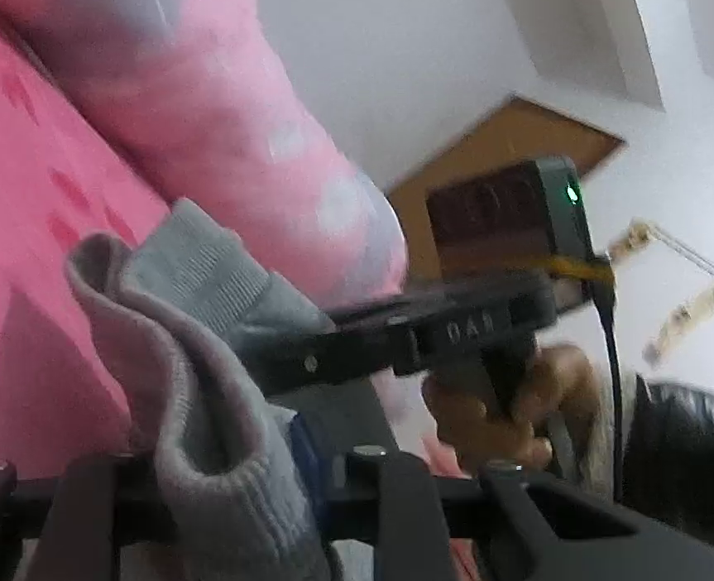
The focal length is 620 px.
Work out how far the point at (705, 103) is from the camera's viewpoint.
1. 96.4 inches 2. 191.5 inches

1

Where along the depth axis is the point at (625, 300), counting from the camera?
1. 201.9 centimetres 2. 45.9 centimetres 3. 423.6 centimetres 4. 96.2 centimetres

1

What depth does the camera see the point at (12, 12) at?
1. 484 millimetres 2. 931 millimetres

1

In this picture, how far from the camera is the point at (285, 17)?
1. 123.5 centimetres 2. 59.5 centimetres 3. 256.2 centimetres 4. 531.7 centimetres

3

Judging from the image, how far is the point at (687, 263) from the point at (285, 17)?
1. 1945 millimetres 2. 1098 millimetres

1

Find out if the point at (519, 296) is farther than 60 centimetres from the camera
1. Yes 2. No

2

